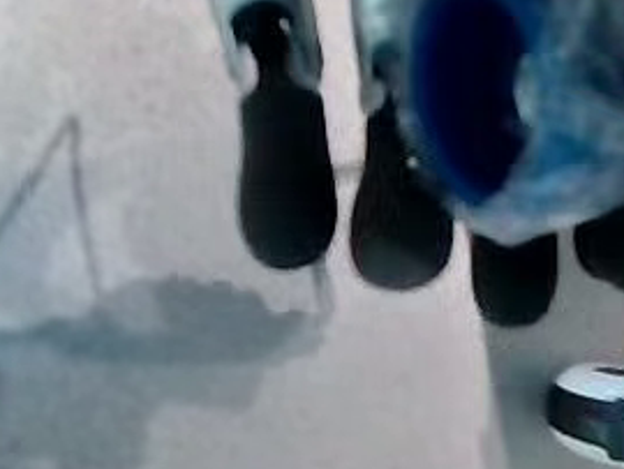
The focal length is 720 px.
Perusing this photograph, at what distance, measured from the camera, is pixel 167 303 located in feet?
1.48

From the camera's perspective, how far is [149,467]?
0.44 metres

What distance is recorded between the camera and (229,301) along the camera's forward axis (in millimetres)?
460

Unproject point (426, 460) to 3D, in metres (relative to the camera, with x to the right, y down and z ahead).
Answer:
(0.077, 0.158, 0.490)

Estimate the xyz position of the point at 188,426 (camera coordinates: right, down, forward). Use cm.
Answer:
(-7.1, 11.5, 45.1)

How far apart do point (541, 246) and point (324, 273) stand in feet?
1.19

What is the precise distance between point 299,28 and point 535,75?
59mm

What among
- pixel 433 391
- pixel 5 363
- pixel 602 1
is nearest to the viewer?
pixel 602 1

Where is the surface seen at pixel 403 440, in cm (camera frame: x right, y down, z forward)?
(6.0, 14.0, 48.5)

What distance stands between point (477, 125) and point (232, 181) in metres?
0.38

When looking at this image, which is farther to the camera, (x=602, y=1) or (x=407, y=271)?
(x=407, y=271)

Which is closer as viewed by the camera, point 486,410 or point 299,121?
point 299,121

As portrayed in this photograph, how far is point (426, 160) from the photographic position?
0.312 feet

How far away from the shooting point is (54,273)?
1.431 feet

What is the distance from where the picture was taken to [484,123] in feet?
0.29

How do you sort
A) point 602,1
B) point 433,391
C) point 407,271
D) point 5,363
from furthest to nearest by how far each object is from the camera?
point 433,391, point 5,363, point 407,271, point 602,1

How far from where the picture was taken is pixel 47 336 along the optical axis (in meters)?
0.43

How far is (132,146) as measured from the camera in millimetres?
449

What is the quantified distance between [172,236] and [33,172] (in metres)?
0.07

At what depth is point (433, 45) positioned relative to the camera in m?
0.09

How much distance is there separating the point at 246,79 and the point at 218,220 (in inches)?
13.14

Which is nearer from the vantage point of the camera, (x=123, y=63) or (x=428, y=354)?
(x=123, y=63)

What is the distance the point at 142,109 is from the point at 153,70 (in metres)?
0.02
